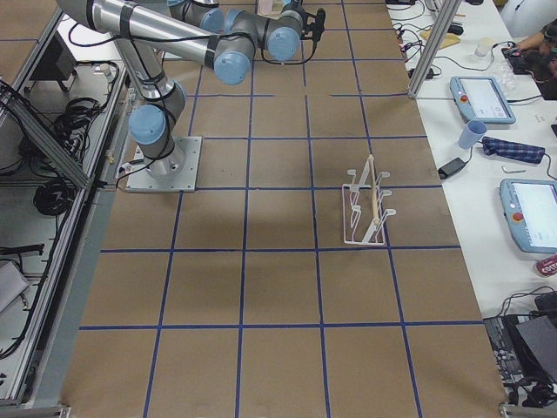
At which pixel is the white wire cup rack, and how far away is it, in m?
(364, 216), 1.117 m
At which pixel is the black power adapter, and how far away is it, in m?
(452, 167), 1.288 m
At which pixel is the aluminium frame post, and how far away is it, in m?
(442, 26), 1.130 m
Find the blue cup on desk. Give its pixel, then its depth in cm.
(473, 132), 129.7 cm
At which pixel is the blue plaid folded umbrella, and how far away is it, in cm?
(491, 145), 133.0 cm
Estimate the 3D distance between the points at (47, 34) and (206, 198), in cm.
134.8
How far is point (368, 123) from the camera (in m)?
1.335
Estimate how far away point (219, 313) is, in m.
0.964
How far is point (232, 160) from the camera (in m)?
1.245
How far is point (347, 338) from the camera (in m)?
0.926
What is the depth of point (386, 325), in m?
0.941
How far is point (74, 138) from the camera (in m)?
2.123
